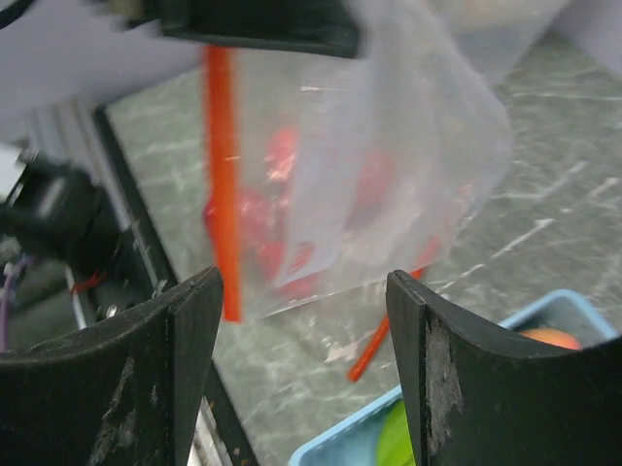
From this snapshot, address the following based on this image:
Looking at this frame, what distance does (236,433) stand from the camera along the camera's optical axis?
14.83 inches

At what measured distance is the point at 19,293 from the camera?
0.45m

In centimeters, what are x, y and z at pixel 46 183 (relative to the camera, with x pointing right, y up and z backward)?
(-24.9, 4.2, -34.6)

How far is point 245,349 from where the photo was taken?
41.1cm

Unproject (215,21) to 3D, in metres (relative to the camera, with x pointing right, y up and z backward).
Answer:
(-0.040, 0.081, -0.148)

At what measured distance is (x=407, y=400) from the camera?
0.12 m

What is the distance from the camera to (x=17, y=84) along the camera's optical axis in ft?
1.80

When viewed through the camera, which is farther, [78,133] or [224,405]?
[78,133]

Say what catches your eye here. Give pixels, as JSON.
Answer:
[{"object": "bag", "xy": [389, 145]}]

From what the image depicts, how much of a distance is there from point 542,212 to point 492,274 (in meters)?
0.11

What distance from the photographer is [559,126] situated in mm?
537

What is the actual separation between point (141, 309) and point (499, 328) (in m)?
0.09

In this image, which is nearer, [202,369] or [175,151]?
[202,369]

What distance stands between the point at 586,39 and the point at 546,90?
0.406 feet

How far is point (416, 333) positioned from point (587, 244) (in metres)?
0.45

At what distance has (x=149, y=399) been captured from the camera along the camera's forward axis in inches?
3.13

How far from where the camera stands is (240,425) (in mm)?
380

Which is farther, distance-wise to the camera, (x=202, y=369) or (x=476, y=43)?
(x=476, y=43)
